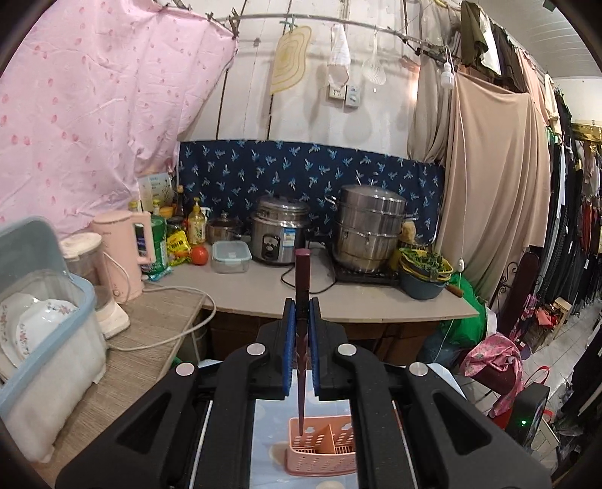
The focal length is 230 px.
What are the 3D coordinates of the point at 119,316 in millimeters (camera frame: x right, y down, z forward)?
(-455, 183, 426)

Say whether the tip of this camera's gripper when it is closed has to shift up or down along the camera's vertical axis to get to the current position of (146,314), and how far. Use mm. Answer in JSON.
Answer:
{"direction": "down", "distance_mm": 155}

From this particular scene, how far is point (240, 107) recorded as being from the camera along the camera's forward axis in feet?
3.513

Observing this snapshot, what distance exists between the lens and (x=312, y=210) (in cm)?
119.0

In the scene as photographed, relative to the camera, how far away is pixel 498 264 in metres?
1.028

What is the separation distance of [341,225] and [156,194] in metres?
0.848

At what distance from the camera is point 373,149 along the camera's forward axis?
1.190m

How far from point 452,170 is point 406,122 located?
40.7 cm

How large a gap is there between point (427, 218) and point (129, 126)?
1.440 metres

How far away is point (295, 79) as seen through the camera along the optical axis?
31.89 inches

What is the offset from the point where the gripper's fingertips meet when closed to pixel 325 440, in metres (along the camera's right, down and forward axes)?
(0.037, 0.270, 0.131)

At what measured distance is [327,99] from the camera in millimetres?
1084

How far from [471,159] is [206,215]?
4.719 feet

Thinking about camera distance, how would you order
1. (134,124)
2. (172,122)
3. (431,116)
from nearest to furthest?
(134,124), (172,122), (431,116)

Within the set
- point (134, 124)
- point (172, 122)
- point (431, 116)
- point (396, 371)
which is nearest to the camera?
point (396, 371)

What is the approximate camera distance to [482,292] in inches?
44.69

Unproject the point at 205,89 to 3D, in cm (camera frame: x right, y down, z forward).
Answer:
(-50.0, -80.6, 93.7)

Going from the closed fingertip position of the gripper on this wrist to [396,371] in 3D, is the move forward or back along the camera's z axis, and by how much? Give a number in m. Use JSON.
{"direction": "back", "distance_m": 0.063}

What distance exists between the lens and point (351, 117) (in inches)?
44.32

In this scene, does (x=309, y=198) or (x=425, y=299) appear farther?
(x=309, y=198)

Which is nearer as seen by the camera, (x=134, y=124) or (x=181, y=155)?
(x=134, y=124)

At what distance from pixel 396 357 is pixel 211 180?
4.209 feet

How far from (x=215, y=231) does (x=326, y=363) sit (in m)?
1.044

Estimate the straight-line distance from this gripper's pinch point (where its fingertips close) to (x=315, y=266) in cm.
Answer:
88.0

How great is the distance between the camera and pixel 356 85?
1057mm

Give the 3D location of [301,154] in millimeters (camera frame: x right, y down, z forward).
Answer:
(1, -437, 1072)
